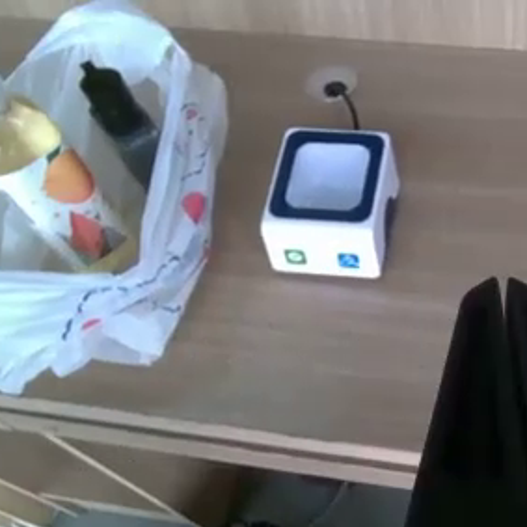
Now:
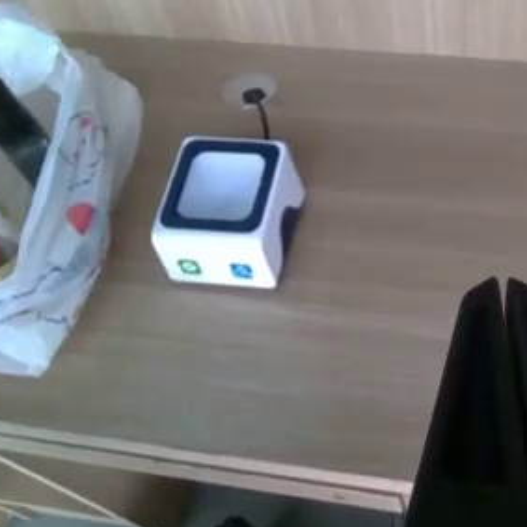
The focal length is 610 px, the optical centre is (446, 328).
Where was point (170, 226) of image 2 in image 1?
[279, 215]
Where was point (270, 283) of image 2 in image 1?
[376, 273]
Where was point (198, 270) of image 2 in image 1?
[303, 260]
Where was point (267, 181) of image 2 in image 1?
[373, 171]
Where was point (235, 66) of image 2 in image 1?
[316, 59]
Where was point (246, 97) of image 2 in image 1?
[328, 90]
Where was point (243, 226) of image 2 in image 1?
[352, 215]
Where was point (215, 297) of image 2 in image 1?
[319, 286]
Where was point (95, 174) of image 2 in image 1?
[205, 164]
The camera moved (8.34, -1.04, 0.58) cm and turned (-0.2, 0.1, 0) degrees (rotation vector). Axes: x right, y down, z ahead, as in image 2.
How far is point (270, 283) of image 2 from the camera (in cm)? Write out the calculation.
Match in image 1: (376, 273)
Lens distortion: small
Without the rotation = (376, 273) rotated by (0.2, -0.1, 0) degrees = (375, 271)
Shift in x = 375 − 270 = 105 px
Pixels from centre = 375 − 446 = -71 px
Depth = (focal length × move right − pixels from centre × move ahead) / shift = (610 × 8.34 − (-71) × 0.58) / 105 = (5087.4 − (-41.18)) / 105 = 5128.58 / 105 = 48.8 cm
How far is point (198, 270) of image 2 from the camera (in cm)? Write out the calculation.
Match in image 1: (303, 260)
Lens distortion: small
Without the rotation = (303, 260) rotated by (0.2, -0.1, 0) degrees = (302, 258)
Shift in x = 302 − 198 = 104 px
Pixels from centre = 302 − 446 = -144 px
Depth = (focal length × move right − pixels from centre × move ahead) / shift = (610 × 8.34 − (-144) × 0.58) / 104 = (5087.4 − (-83.52)) / 104 = 5170.92 / 104 = 49.7 cm
